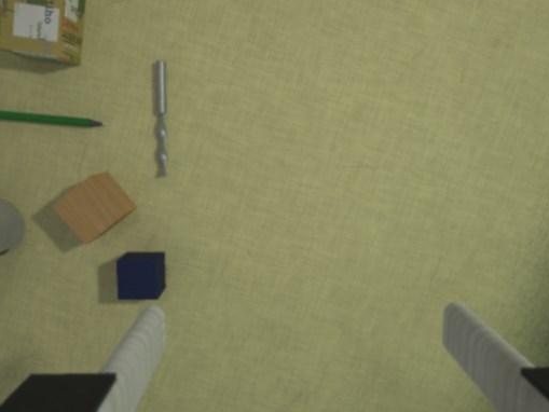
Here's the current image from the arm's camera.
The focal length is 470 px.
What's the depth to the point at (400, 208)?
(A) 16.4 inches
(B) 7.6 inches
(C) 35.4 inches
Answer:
(A) 16.4 inches
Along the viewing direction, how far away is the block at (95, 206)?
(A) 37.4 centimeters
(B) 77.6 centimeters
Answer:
(A) 37.4 centimeters
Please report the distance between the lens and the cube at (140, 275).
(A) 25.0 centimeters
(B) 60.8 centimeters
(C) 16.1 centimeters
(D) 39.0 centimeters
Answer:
(D) 39.0 centimeters
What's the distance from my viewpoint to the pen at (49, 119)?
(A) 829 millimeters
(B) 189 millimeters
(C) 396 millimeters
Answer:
(C) 396 millimeters
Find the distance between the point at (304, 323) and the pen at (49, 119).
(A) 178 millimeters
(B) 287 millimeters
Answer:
(B) 287 millimeters
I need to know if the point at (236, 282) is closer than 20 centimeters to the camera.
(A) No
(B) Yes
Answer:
(A) No
